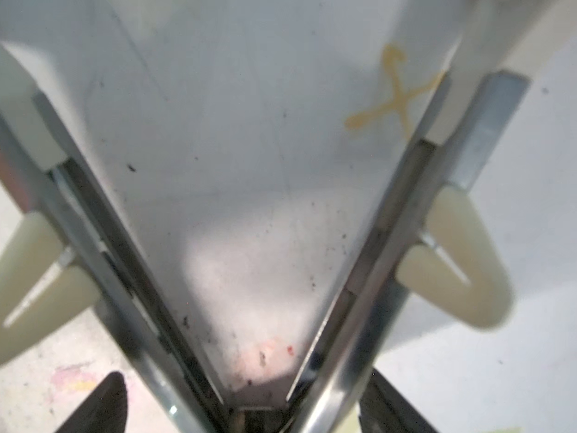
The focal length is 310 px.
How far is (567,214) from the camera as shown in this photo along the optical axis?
0.099 m

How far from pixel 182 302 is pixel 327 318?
44 mm

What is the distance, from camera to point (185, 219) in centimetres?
8.1

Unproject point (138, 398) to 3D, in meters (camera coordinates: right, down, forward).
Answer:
(-0.052, 0.059, 0.102)

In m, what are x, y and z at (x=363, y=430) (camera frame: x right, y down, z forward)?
(0.020, 0.056, 0.094)

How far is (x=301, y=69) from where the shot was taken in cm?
7.2

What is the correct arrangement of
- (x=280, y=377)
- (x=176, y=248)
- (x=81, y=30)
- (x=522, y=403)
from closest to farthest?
1. (x=81, y=30)
2. (x=176, y=248)
3. (x=280, y=377)
4. (x=522, y=403)

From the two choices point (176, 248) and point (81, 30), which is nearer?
point (81, 30)

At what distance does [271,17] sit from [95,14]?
38 mm

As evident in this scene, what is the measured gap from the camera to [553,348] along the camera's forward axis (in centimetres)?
11.9

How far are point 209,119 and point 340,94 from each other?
0.104 ft

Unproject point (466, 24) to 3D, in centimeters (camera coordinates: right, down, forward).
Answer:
(3.8, -4.0, 7.6)

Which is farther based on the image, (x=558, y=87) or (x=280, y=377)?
(x=280, y=377)

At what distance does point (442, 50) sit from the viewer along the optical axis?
3.02 inches

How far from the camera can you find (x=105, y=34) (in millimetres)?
62

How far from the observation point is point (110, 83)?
0.215 feet

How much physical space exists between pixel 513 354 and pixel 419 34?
10.1 centimetres

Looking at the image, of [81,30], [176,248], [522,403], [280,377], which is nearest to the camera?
[81,30]

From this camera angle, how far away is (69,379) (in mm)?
95

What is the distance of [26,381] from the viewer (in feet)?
0.302

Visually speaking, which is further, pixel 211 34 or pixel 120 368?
pixel 120 368

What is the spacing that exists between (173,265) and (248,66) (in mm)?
54

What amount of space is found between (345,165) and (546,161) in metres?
0.052
